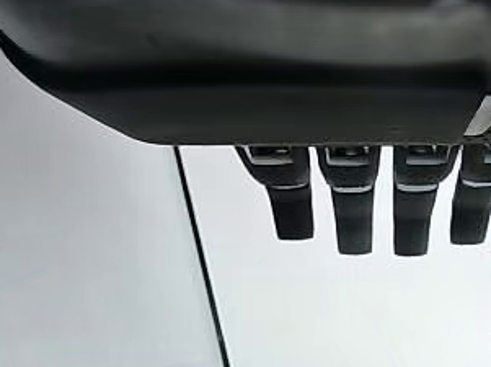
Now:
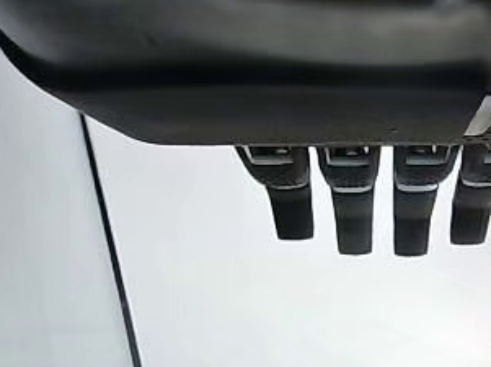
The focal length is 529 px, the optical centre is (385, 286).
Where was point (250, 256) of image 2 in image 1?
[332, 289]
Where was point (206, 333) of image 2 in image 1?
[294, 364]
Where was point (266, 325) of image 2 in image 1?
[350, 354]
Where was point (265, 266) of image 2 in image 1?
[346, 298]
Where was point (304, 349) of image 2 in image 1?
out of view
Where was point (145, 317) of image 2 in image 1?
[238, 350]
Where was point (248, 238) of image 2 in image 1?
[330, 272]
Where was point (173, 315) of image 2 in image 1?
[263, 348]
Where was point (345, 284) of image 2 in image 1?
[424, 312]
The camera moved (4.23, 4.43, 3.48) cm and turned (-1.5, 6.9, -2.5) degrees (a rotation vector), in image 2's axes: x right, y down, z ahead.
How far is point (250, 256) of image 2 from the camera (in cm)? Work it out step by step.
Same point in image 1: (332, 289)
Lens distortion: small
Corrected for the turn = (332, 289) rotated by (1.5, -6.9, 2.5) degrees = (267, 271)
Shift in x = 267 - 250 = 17 px
Pixels from centre = 267 - 385 = -118 px
Depth = (focal length · move right - pixels from centre · move ahead) / shift = (529 · 4.23 - (-118) · 3.48) / 17 = (2237.67 - (-410.64)) / 17 = 2648.31 / 17 = 155.8 cm
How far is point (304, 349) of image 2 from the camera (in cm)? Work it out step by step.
Same point in image 1: out of view, so can't triangulate
Depth ≈ 162.7 cm
